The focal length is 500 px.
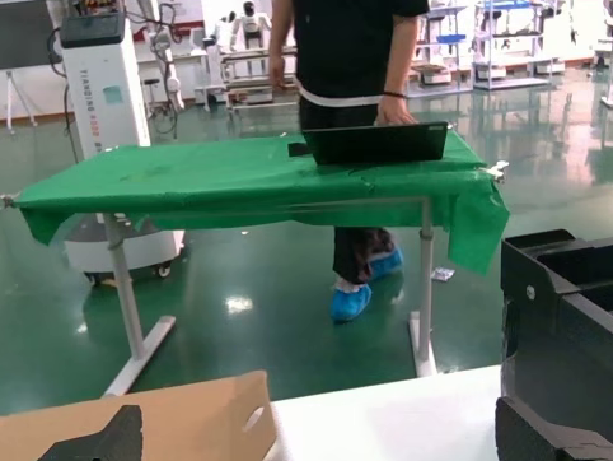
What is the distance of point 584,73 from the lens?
268.66 inches

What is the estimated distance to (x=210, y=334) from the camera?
78.44 inches

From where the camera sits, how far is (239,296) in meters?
2.25

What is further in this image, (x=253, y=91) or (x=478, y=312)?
(x=253, y=91)

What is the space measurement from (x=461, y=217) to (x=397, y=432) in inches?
32.47

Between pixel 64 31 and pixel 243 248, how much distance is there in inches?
55.35

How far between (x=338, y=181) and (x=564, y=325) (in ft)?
2.73

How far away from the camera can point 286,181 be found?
3.947 ft

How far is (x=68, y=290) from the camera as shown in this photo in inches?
96.31

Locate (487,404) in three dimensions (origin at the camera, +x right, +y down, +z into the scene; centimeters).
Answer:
(17.0, 16.3, 48.8)

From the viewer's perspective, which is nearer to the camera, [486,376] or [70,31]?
[486,376]

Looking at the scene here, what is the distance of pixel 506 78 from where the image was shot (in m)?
6.40

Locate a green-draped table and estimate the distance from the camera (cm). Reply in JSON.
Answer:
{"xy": [246, 184], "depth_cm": 120.7}

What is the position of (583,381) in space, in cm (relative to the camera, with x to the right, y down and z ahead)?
(18.7, 10.1, 35.1)

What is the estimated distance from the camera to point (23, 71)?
19.752ft

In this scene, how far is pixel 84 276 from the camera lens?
2.58m

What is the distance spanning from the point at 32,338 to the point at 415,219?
1.66m

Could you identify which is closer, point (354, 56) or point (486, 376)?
point (486, 376)
